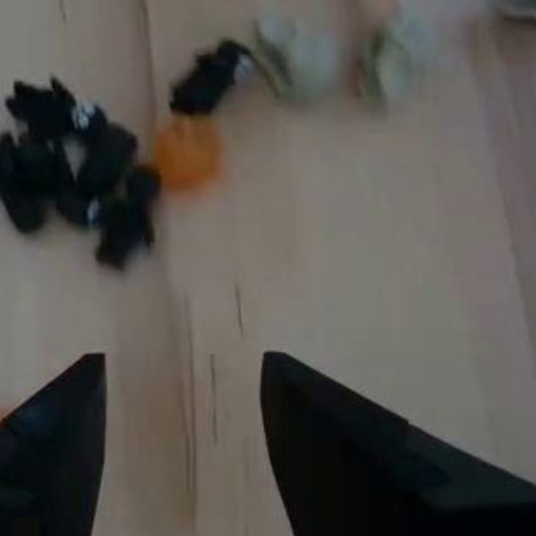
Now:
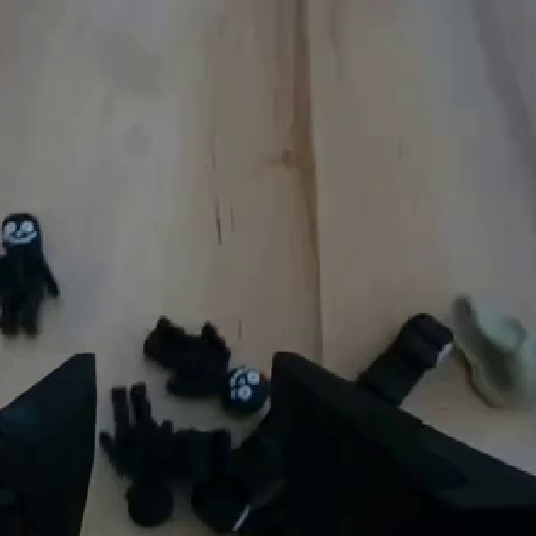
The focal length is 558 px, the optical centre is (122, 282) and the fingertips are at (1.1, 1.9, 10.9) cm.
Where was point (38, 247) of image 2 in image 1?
out of view
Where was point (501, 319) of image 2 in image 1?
[279, 24]
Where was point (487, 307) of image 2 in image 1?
[270, 19]
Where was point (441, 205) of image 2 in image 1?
out of view
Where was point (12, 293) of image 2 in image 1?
out of view
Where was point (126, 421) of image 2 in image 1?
[1, 165]
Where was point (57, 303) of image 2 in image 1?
out of view
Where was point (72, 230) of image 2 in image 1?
out of view
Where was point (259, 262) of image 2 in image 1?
[97, 25]
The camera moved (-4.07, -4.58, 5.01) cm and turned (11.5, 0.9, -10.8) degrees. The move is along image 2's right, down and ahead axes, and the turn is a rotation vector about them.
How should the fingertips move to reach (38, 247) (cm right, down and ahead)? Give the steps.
Same point in image 1: out of view, so can't triangulate
Depth by eye ≈ 15.9 cm
Right of the camera = (x - centre x) · depth / focal length = (38 - 122) · 15.9 / 558 = -2.4 cm
Down from the camera = (y - centre y) · depth / focal length = (247 - 282) · 15.9 / 558 = -1.0 cm
Offset = (right, down, depth) - fingertips = (-2.4, -1.0, 15.9) - (1.1, 1.9, 10.9) = (-3.5, -2.9, 5.0) cm
Between the fingers? no
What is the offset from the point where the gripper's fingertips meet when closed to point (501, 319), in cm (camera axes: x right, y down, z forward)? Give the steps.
Same point in image 1: (279, 24)
Lens distortion: small
Corrected for the turn = (279, 24) rotated by (-11.5, -0.9, 10.8) degrees = (293, 180)
Parallax in x = 293 - 501 = -208 px
Pixels from centre = 293 - 122 = 171 px
Depth = (focal length · move right - pixels from centre · move ahead) / parallax = (558 · (-4.07) - 171 · 5.01) / (-208) = (-2271.06 - 856.71) / (-208) = -3127.77 / (-208) = 15.0 cm
Right of the camera = (x - centre x) · depth / focal length = (501 - 122) · 15.0 / 558 = 10.2 cm
Down from the camera = (y - centre y) · depth / focal length = (319 - 282) · 15.0 / 558 = 1.0 cm
Offset = (right, down, depth) - fingertips = (10.2, 1.0, 15.0) - (1.1, 1.9, 10.9) = (9.1, -0.9, 4.1) cm
Between the fingers? no
